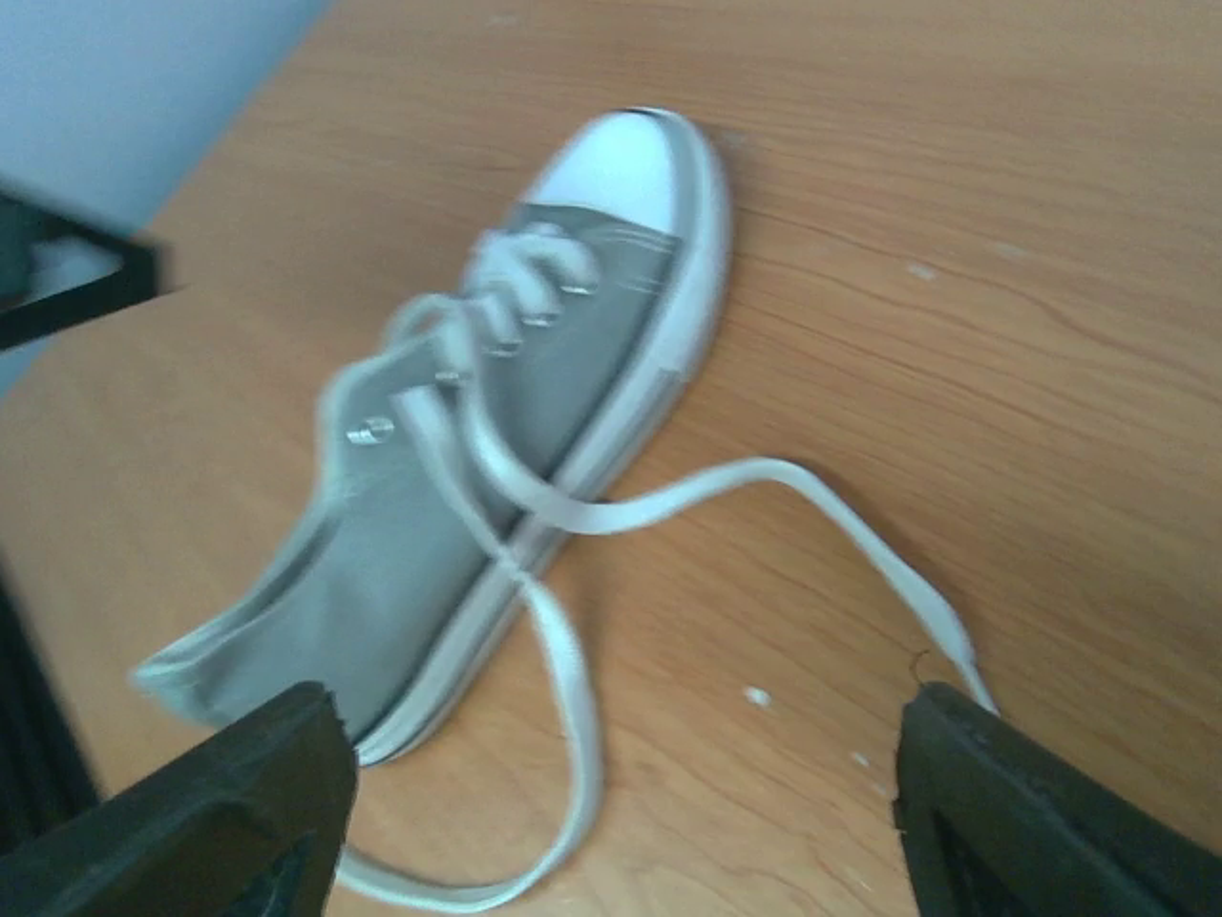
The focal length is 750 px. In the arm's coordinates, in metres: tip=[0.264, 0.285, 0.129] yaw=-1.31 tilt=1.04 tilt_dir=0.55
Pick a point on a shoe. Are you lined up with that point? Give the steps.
Shoe: pixel (510, 392)
Spot straight below the gripper: (823, 808)
Error right in the image: about -0.072 m
Error up in the image: about 0.117 m
Image right, in the arm's axes = (cos(yaw), sin(yaw)) = (cos(-1.31), sin(-1.31)) = (0.258, -0.966)
Image up, in the arm's axes = (-sin(yaw), cos(yaw)) = (0.966, 0.258)
Move = error right * image right + error up * image up = -0.072 * (0.258, -0.966) + 0.117 * (0.966, 0.258) = (0.094, 0.100) m
Target = tip + move = (0.264, 0.285) + (0.094, 0.100) = (0.358, 0.385) m
Distance to move = sqrt(0.094^2 + 0.100^2) = 0.137 m
Lined up (within 0.02 m)? 0.137 >= 0.02, so no
